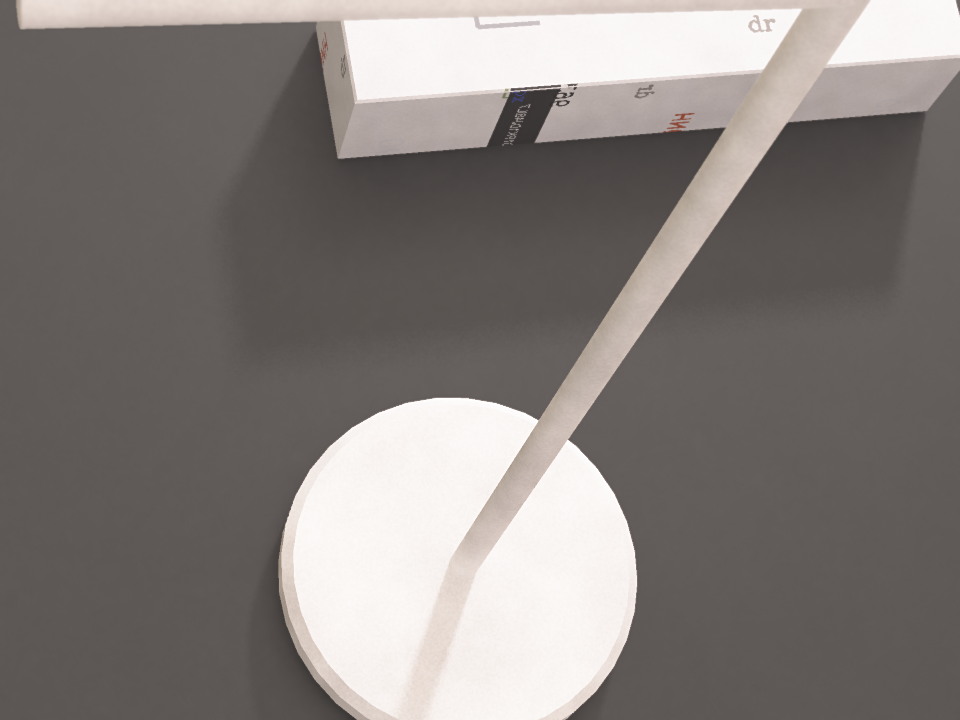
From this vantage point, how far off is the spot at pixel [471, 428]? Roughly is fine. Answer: roughly 695 millimetres
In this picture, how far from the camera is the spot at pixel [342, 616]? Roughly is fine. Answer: roughly 668 millimetres
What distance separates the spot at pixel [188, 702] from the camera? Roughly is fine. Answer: roughly 666 millimetres
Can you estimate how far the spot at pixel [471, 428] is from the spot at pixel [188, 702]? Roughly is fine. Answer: roughly 111 millimetres
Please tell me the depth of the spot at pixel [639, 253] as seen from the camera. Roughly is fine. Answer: roughly 740 millimetres
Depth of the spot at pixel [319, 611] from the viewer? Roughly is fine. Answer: roughly 668 millimetres
